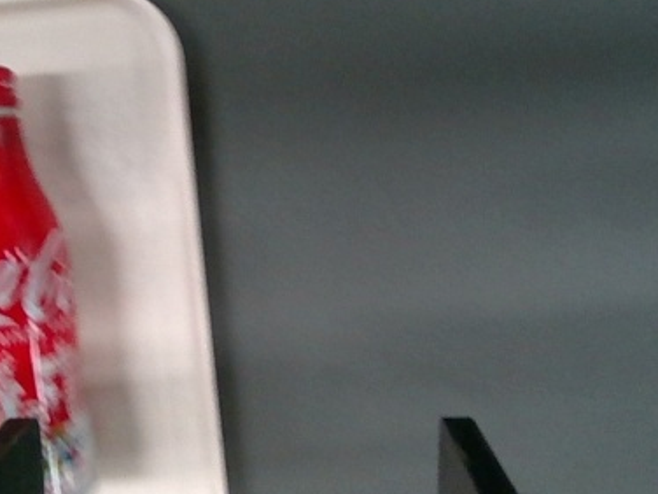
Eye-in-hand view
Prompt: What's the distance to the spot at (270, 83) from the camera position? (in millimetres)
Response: 298 mm

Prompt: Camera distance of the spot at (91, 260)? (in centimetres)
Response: 30.3 cm

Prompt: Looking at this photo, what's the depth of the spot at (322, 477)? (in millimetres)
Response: 326 mm

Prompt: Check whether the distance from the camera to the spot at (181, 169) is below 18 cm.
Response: no

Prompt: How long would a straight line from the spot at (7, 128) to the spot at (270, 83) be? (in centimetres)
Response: 11.3 cm

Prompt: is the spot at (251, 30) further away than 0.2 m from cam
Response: yes

